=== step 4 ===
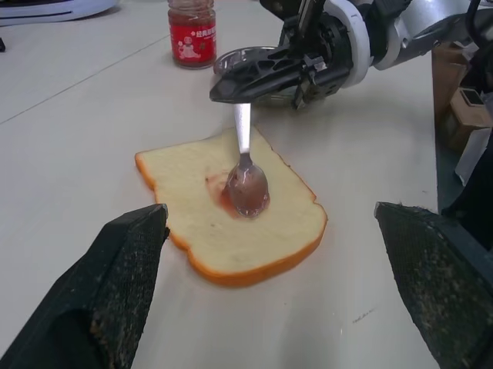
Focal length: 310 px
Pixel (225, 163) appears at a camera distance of twenty-four centimetres.
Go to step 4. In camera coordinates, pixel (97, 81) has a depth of thirty-six centimetres.
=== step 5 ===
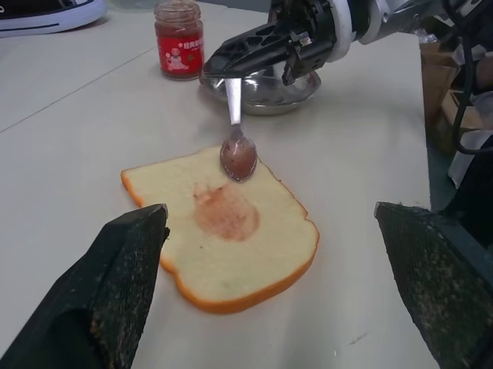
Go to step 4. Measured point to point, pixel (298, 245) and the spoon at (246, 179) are five centimetres apart.
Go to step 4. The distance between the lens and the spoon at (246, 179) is twenty centimetres.
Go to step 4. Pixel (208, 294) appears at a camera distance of seventeen centimetres.
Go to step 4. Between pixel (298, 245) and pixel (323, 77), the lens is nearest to pixel (298, 245).
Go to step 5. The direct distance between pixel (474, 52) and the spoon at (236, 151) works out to twenty-three centimetres.
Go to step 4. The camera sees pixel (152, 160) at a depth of twenty-four centimetres.
